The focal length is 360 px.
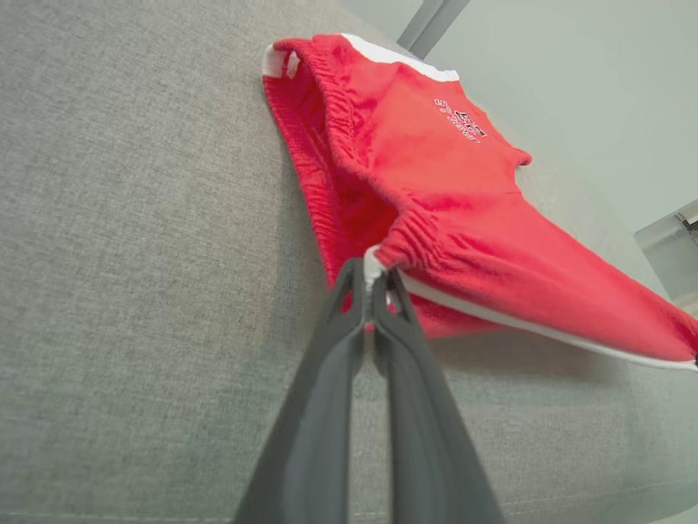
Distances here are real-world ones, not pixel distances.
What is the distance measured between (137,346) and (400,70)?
0.29 meters

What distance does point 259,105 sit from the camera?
20.5 centimetres

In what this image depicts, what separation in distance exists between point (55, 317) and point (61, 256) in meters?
0.02

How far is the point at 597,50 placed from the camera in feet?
2.31

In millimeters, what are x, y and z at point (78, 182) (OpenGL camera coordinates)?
(-107, 32, -138)

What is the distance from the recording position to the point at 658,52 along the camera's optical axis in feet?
2.29

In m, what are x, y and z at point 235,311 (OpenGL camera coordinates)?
(-0.048, -0.021, -0.152)

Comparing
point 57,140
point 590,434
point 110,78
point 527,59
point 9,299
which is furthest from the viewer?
point 527,59

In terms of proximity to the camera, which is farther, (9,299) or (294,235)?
(294,235)

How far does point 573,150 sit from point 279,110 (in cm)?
94.6

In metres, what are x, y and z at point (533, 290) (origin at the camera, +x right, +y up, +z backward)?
(0.086, -0.013, -0.163)

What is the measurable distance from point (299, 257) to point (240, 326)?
0.04 meters

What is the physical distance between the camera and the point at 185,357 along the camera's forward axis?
0.449ft

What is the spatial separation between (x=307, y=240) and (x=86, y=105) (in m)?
0.12

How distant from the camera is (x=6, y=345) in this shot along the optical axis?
0.368 feet

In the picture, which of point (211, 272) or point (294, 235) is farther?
point (294, 235)

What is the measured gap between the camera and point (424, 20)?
0.66 metres

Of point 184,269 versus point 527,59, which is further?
point 527,59

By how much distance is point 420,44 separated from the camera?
2.310ft

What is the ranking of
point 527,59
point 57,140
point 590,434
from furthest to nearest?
point 527,59 > point 590,434 > point 57,140

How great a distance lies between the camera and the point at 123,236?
140 millimetres

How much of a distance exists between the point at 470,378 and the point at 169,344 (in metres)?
0.16

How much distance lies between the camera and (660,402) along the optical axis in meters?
0.31
